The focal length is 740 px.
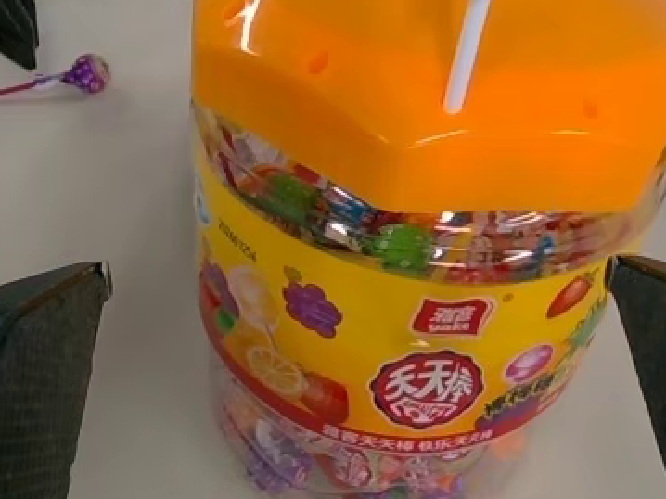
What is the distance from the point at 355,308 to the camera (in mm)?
191

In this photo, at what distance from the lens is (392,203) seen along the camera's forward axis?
0.159 m

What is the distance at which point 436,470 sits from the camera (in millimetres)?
248

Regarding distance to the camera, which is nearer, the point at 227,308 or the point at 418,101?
the point at 418,101

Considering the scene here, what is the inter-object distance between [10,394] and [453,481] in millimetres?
212

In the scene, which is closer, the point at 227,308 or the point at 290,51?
the point at 290,51

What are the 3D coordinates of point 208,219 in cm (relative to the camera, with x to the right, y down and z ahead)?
(-3.7, -0.9, 21.7)

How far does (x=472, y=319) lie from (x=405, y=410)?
44 mm

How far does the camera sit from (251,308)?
217mm

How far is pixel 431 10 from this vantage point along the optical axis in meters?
0.153

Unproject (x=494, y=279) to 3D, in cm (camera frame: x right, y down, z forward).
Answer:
(3.8, 0.7, 17.7)

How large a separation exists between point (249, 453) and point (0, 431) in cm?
22.1

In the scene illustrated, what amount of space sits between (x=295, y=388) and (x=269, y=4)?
0.115 m

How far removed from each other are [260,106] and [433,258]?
0.054 meters

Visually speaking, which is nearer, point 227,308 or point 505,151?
point 505,151

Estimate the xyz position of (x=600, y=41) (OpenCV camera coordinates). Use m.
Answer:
(0.056, -0.044, 0.153)

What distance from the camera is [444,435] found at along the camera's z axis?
0.226 metres

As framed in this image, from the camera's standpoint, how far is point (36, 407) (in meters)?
0.077

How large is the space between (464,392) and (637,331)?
11.5 cm

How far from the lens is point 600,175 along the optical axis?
156mm

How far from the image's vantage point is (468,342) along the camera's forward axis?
194 mm
